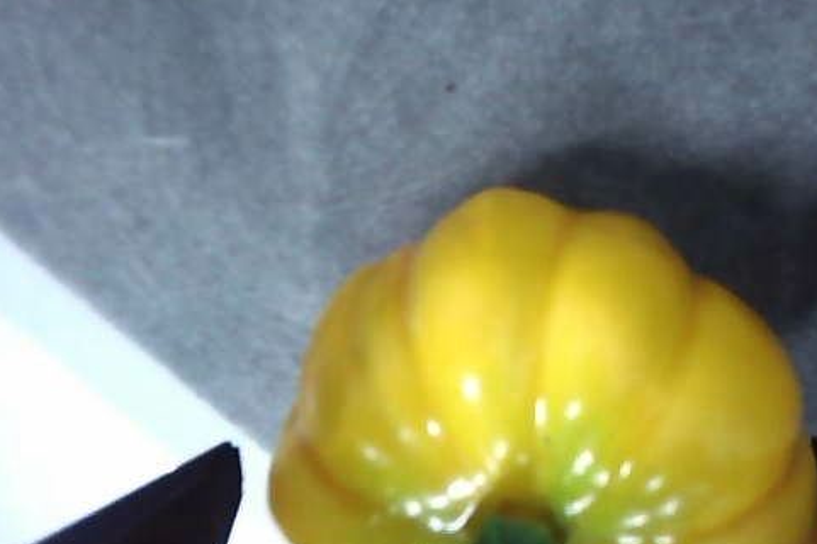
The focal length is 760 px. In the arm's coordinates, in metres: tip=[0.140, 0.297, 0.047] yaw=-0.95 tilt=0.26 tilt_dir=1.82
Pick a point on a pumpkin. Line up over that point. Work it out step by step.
Pumpkin: at (552, 439)
Going straight down, the gripper lands at: (529, 465)
Gap right in the image: about 0.009 m
Gap up in the image: about 0.019 m
Image right, in the arm's axes = (cos(yaw), sin(yaw)) = (cos(-0.95), sin(-0.95)) = (0.582, -0.813)
Image up, in the arm's axes = (-sin(yaw), cos(yaw)) = (0.813, 0.582)
Move = gap right * image right + gap up * image up = 0.009 * (0.582, -0.813) + 0.019 * (0.813, 0.582) = (0.021, 0.004) m
Goal = tip + move = (0.140, 0.297) + (0.021, 0.004) = (0.161, 0.301) m
Length of the move = sqrt(0.021^2 + 0.004^2) = 0.021 m
Lined up before the move (within 0.02 m)? 0.021 >= 0.02, so no
